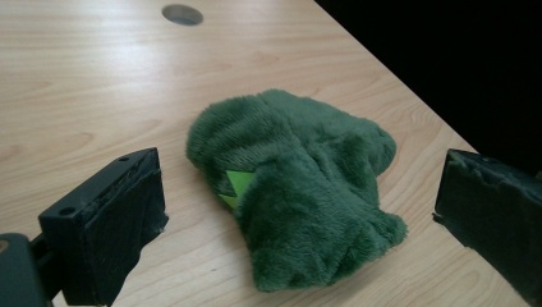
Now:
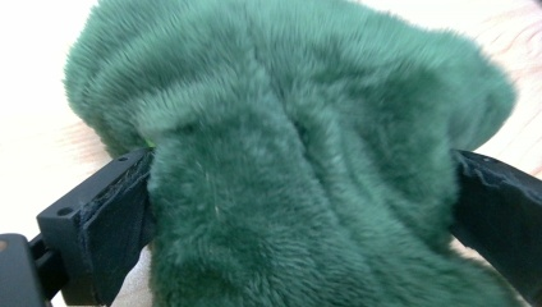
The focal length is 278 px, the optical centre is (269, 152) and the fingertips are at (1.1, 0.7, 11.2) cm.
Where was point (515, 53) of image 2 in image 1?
[404, 122]
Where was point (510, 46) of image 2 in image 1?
[401, 118]
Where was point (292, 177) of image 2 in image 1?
[317, 176]
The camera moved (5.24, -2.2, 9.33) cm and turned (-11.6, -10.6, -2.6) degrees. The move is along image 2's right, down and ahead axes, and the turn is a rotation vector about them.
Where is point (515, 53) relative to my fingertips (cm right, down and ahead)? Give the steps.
Same point in image 1: (404, 122)
Lens distortion: small
With the camera's turn undone = (404, 122) rotated by (11.6, 10.6, 2.6) degrees = (486, 64)
Disparity in x = 486 - 515 = -29 px
Pixels from centre = 486 - 269 = 217 px
Depth = (focal length * move right - pixels from centre * move ahead) / disparity = (278 * 5.24 - 217 * 9.33) / (-29) = (1456.72 - 2024.61) / (-29) = -567.89 / (-29) = 19.6 cm
Right of the camera ~ 17.6 cm
Down from the camera ~ -7.1 cm
Offset = (right, down, depth) - fingertips = (17.6, -7.1, 19.6) - (1.1, 0.7, 11.2) = (16.5, -7.8, 8.4) cm
Between the fingers? no
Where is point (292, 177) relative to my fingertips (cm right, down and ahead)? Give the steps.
Same point in image 1: (317, 176)
Lens distortion: small
With the camera's turn undone = (317, 176) rotated by (11.6, 10.6, 2.6) degrees = (373, 123)
Disparity in x = 373 - 292 = 81 px
Pixels from centre = 373 - 269 = 104 px
Depth = (focal length * move right - pixels from centre * move ahead) / disparity = (278 * 5.24 - 104 * 9.33) / 81 = (1456.72 - 970.32) / 81 = 486.4 / 81 = 6.0 cm
Right of the camera = (x - centre x) * depth / focal length = (292 - 269) * 6.0 / 278 = 0.5 cm
Down from the camera = (y - centre y) * depth / focal length = (177 - 152) * 6.0 / 278 = 0.5 cm
Offset = (right, down, depth) - fingertips = (0.5, 0.5, 6.0) - (1.1, 0.7, 11.2) = (-0.6, -0.2, -5.2) cm
Between the fingers? maybe
